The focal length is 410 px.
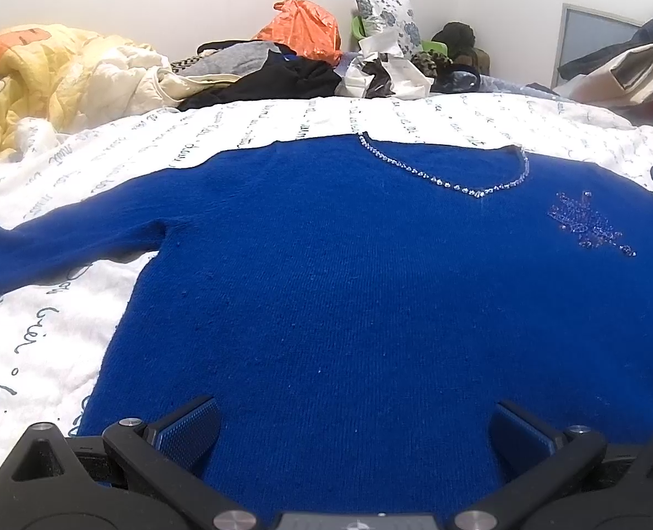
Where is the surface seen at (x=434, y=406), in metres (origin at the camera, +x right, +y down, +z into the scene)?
(0.036, 0.048, 0.130)

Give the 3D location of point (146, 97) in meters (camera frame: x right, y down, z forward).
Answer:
(-0.327, -0.308, 0.649)

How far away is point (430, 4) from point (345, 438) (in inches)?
113.29

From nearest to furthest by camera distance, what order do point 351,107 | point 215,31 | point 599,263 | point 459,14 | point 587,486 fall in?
point 587,486 → point 599,263 → point 351,107 → point 215,31 → point 459,14

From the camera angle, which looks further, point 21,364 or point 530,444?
point 21,364

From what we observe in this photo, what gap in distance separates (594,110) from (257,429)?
0.874 metres

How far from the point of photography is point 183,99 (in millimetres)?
683

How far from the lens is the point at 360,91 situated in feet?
2.455

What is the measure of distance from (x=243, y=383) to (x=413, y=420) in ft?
0.197

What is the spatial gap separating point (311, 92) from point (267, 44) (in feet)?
1.349

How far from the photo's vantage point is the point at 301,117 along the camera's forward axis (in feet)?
1.643

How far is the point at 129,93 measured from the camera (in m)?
0.645

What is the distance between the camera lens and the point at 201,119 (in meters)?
0.531

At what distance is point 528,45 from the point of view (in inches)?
79.60

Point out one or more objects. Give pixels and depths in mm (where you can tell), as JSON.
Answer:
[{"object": "flat blue sweater", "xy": [390, 295], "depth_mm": 178}, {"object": "sparkling silver motif", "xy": [587, 223]}, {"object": "yellow quilt", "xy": [15, 86]}, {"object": "deep royal blue sweater", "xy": [362, 289], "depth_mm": 181}, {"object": "bedspread", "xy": [31, 334], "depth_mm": 165}, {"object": "orange bag", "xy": [301, 27], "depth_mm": 1326}]

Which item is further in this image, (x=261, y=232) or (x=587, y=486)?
(x=261, y=232)

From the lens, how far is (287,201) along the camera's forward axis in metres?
0.261

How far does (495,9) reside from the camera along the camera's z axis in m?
2.107
